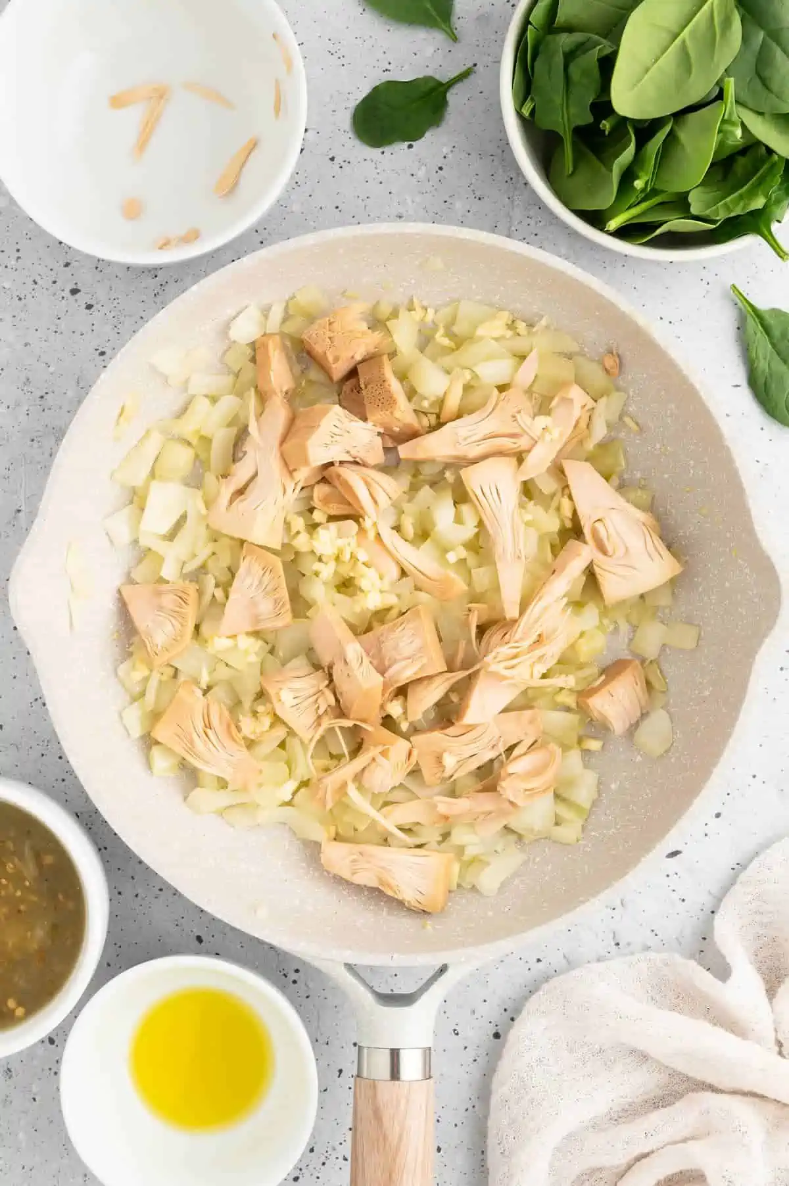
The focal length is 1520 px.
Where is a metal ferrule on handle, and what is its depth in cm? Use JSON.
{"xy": [394, 1064], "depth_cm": 56.3}
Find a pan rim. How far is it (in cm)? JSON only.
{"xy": [317, 241], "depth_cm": 58.0}
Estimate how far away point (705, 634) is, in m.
0.61
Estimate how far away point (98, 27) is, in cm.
61.4
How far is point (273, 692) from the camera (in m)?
0.59
